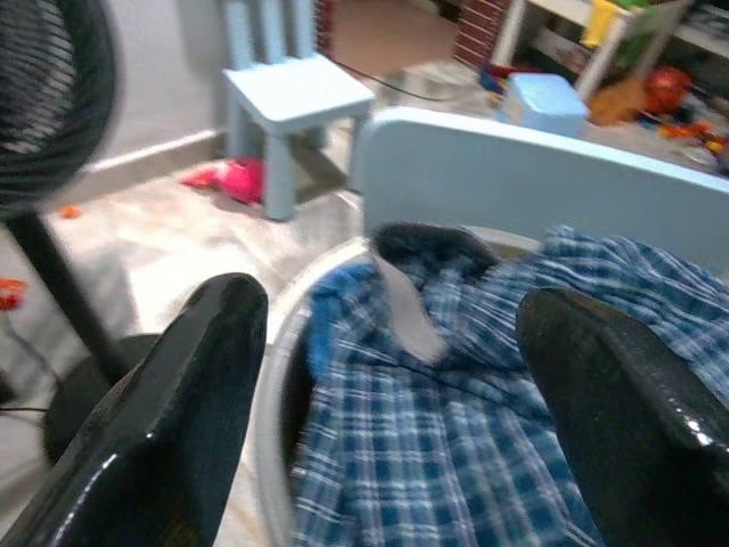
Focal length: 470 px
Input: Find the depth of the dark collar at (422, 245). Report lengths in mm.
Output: about 344 mm
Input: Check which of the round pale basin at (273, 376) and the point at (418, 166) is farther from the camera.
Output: the point at (418, 166)
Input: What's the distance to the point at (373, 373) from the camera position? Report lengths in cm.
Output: about 27.2 cm
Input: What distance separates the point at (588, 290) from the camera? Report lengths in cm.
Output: about 28.4 cm
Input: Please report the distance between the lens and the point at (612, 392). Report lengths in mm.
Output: about 69 mm
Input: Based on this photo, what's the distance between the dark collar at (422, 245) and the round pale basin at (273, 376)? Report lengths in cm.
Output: about 14.2 cm
